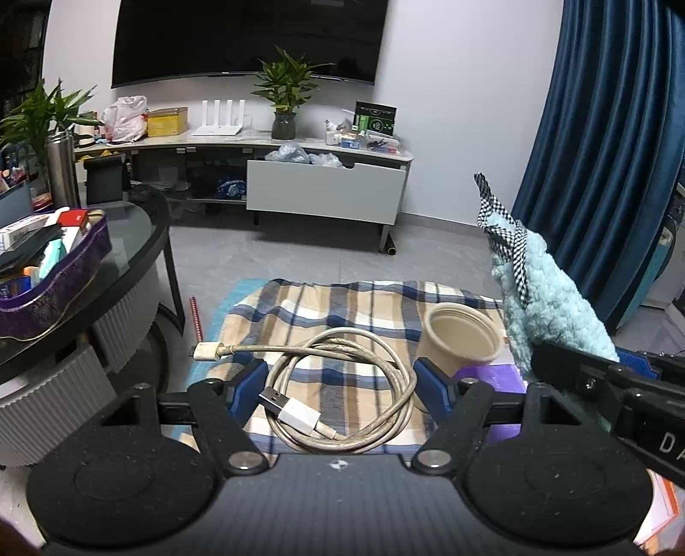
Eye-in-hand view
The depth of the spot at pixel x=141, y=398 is 8.1 cm.
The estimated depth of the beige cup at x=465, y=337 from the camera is 34.3 cm.
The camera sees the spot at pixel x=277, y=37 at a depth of 111.1 cm.
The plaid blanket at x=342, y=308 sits 46.2 cm from the camera.
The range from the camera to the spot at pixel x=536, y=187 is 136.2 cm.
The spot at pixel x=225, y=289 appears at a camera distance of 110.9 cm.
